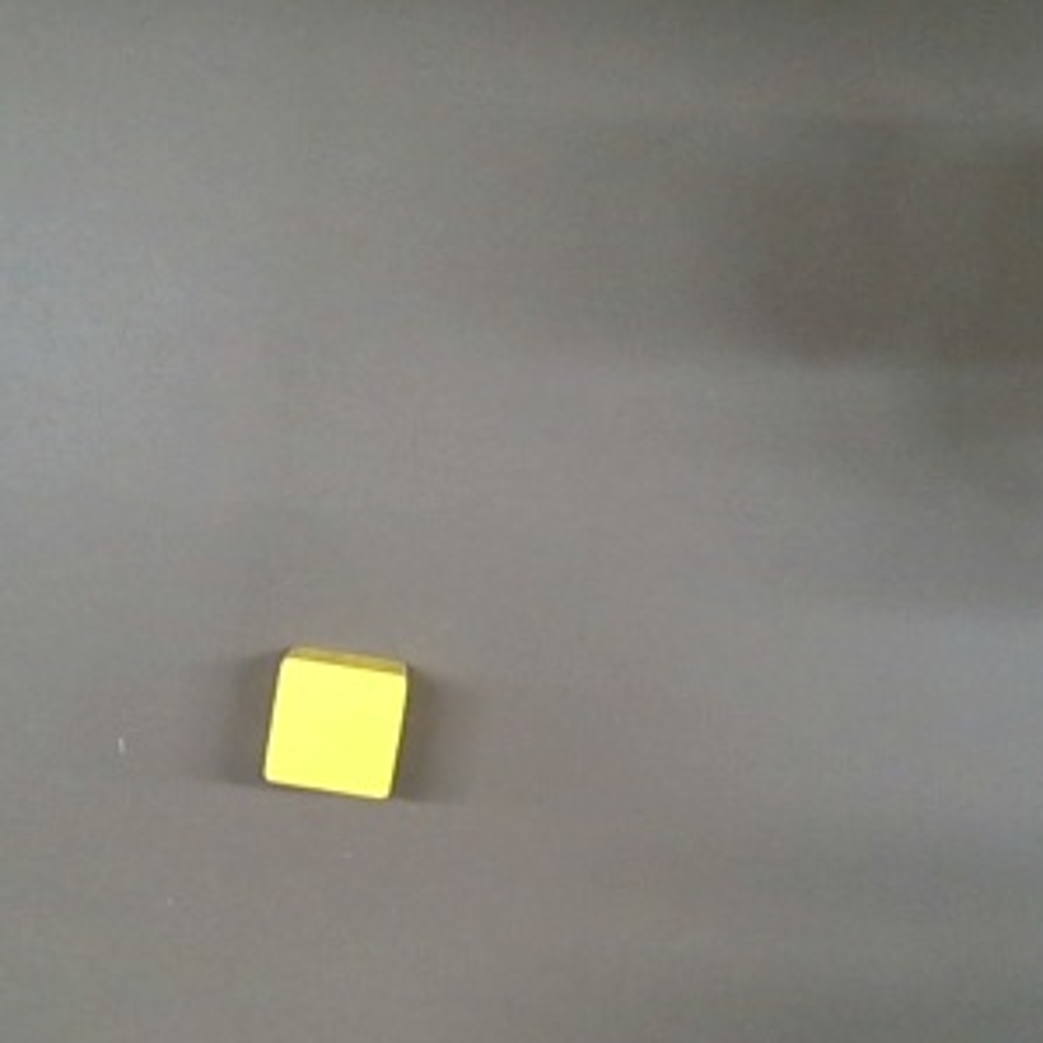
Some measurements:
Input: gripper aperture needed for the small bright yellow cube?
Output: Approximately 49 millimetres.
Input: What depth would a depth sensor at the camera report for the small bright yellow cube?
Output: I'd estimate 528 millimetres.
